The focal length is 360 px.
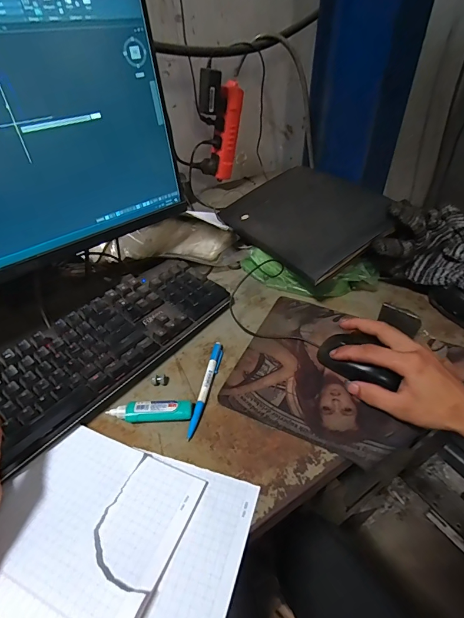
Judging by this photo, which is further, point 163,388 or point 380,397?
point 163,388

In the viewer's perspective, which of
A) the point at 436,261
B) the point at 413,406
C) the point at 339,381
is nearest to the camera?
the point at 413,406

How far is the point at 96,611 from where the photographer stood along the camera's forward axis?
263 millimetres

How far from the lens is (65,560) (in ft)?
0.95

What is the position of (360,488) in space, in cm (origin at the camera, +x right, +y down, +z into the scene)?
(37.8, 52.7, 104.7)

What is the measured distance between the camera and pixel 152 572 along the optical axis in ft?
0.94

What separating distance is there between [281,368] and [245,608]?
74.5cm

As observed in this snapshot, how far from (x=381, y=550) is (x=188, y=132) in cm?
118.5

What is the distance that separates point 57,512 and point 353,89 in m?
0.94

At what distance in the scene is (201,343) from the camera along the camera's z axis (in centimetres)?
49.2

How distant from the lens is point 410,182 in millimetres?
1590

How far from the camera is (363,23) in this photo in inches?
29.00

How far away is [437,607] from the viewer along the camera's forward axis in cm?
87.4

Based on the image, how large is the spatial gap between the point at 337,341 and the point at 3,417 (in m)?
0.39

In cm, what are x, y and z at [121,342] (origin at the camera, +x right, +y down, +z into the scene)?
(-13.9, 4.2, 44.6)

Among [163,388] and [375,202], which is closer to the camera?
[163,388]

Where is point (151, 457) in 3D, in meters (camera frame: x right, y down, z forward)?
(-0.082, 0.152, 0.365)

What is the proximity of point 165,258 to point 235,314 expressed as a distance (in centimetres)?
16.4

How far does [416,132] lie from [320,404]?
58.90 inches

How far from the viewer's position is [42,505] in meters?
0.33

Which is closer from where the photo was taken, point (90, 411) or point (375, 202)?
point (90, 411)

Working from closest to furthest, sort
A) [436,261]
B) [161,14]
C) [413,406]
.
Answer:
1. [413,406]
2. [436,261]
3. [161,14]

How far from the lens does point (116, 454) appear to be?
14.43 inches
